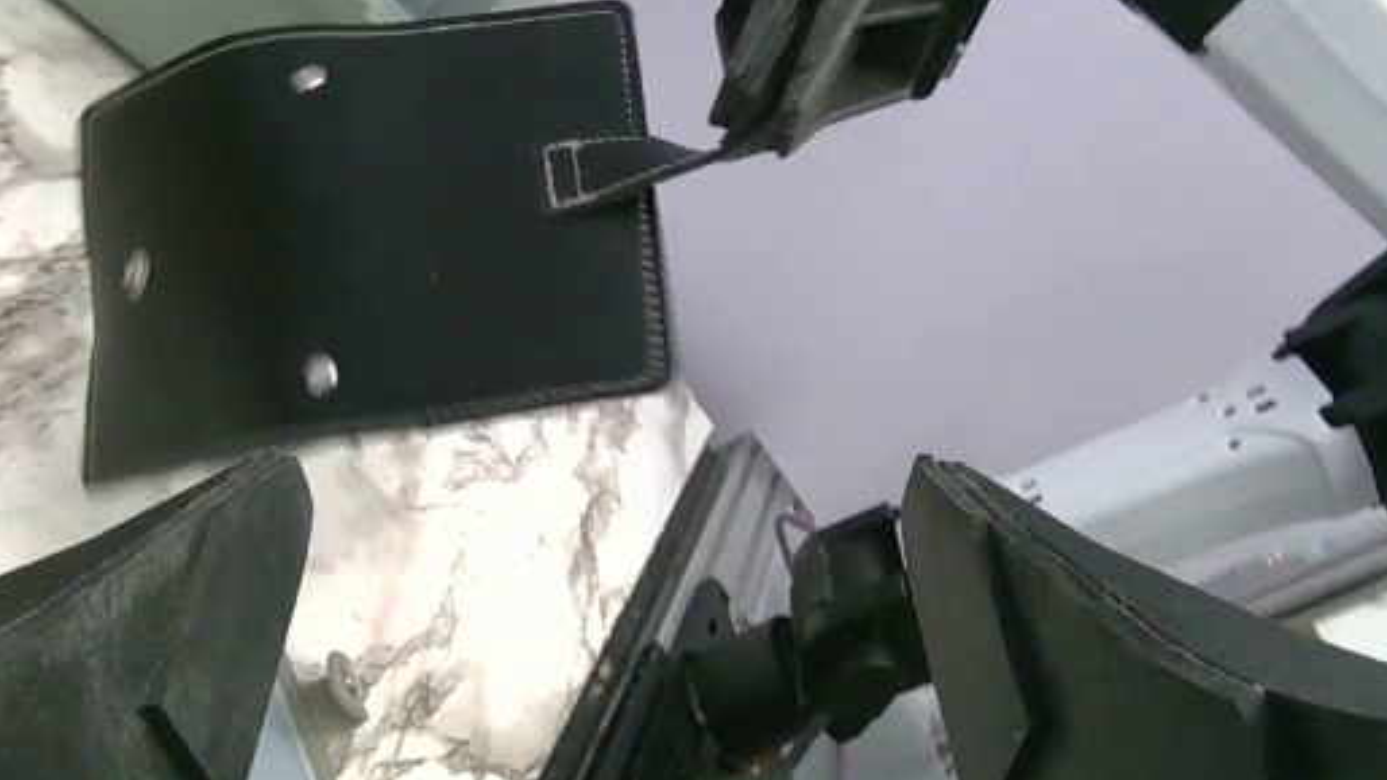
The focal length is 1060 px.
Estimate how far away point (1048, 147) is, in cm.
73.2
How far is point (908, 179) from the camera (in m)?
0.762
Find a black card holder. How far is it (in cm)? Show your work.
Pixel: (327, 249)
Edge pixels: (331, 28), (381, 427)
Apparent span = √((381 - 331)² + (427 - 28)²) = 402 px
Physical span ≈ 9.4 cm
Distance = focal length × physical span / apparent span = 1060 × 9.4 / 402 = 24.8 cm
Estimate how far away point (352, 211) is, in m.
0.234
